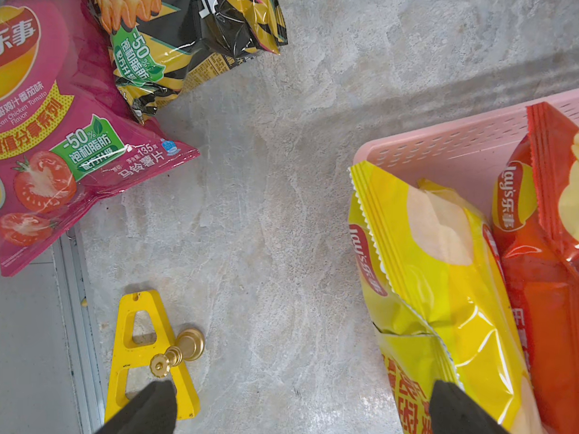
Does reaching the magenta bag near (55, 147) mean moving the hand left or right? left
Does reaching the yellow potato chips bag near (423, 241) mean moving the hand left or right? right
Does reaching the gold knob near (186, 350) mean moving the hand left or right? left
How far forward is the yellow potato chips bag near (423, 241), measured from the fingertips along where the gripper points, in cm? 6.9 centimeters
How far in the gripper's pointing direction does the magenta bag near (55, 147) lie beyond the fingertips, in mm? 214 millimeters
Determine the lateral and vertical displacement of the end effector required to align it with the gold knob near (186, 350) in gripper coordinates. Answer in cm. left by 11.6 centimeters, down by 16.6 centimeters
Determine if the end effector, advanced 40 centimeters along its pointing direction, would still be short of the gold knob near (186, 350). no
